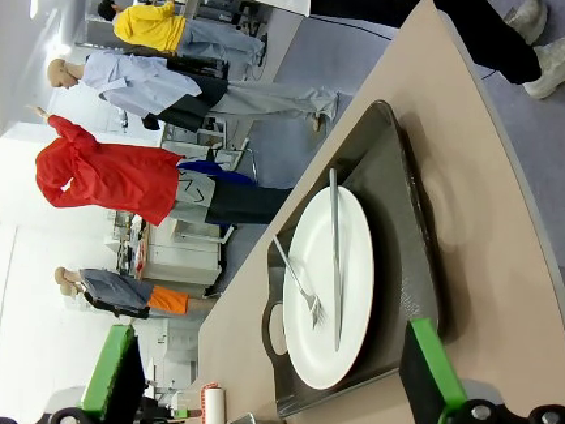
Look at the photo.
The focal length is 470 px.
**How far from the camera would you say the plate near (325, 279) is? Tell me briefly.**
61.0 centimeters.

**Compute the depth of the spot at (71, 165) in camera coordinates. Tell me briefly.**
Roughly 253.2 centimeters from the viewpoint.

**Next, the distance between the plate near (325, 279) and the spot at (123, 195). Tell me briefly.**
Straight line: 220.5 centimeters.

